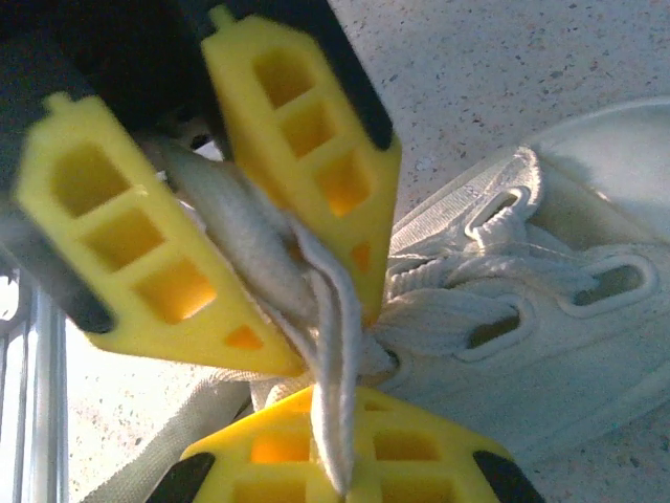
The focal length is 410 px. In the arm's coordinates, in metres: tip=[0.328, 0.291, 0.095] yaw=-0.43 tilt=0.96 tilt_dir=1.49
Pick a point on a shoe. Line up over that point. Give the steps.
Shoe: pixel (525, 322)
Spot straight below the gripper: (437, 419)
Error right in the picture: about 0.041 m
Error up in the picture: about 0.020 m
Picture right, in the arm's axes = (cos(yaw), sin(yaw)) = (cos(-0.43), sin(-0.43)) = (0.909, -0.417)
Picture up, in the arm's axes = (-sin(yaw), cos(yaw)) = (0.417, 0.909)
Move = error right * picture right + error up * picture up = 0.041 * (0.909, -0.417) + 0.020 * (0.417, 0.909) = (0.046, 0.001) m
New position = tip + move = (0.328, 0.291) + (0.046, 0.001) = (0.374, 0.292) m
Distance to move = sqrt(0.046^2 + 0.001^2) = 0.046 m
Lined up to begin with (within 0.02 m)? 0.046 >= 0.02, so no
